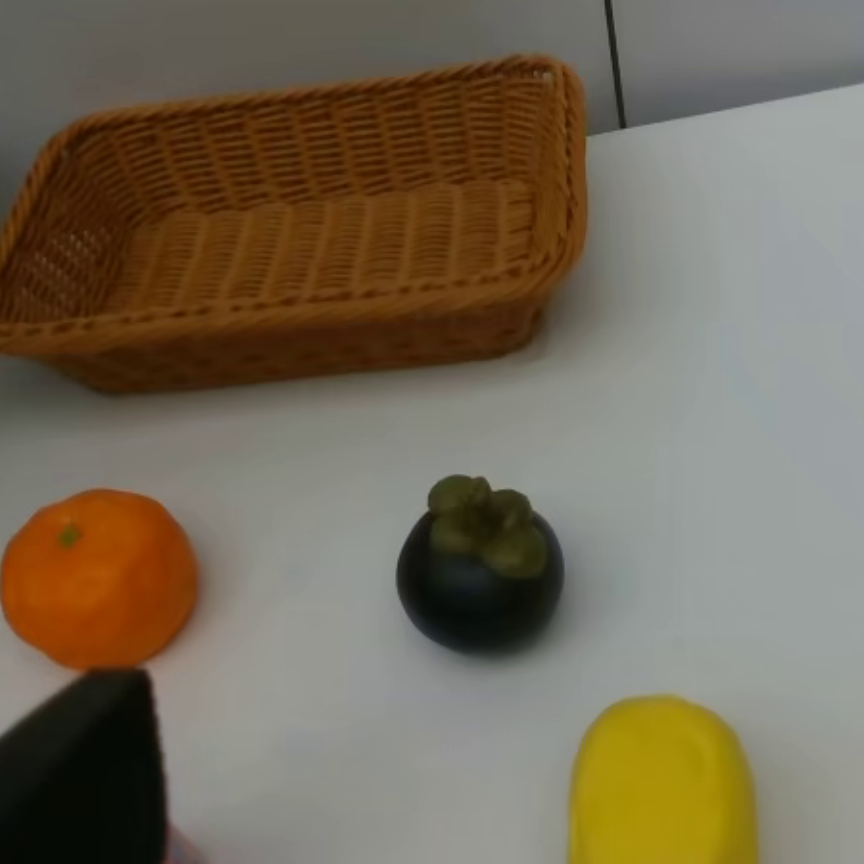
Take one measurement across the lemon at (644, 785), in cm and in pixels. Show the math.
True span: about 5.3 cm
Edge pixels: (571, 785), (753, 785)
Apparent span = 753 - 571 = 182 px
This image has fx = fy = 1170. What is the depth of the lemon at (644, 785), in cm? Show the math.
Depth = focal length * true span / apparent span = 1170 * 5.3 / 182 = 34.1 cm
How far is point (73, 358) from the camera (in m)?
0.537
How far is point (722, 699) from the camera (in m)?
0.418
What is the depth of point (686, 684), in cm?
42.4
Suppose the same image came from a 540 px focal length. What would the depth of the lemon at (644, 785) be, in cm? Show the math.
Depth = focal length * true span / apparent span = 540 * 5.3 / 182 = 15.7 cm
